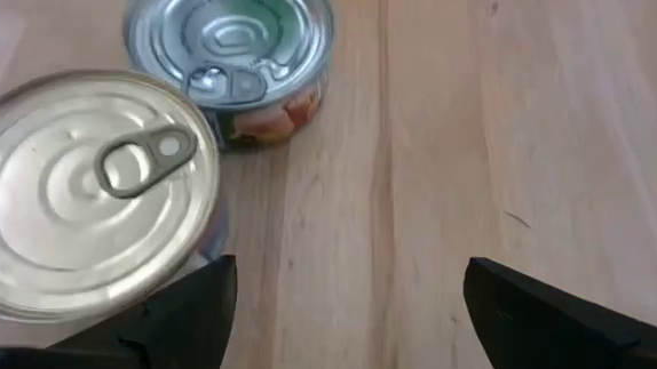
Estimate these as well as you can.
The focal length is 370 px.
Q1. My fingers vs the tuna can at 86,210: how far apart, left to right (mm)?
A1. left: 78 mm

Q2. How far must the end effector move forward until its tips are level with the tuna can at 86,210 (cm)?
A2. 0.6 cm

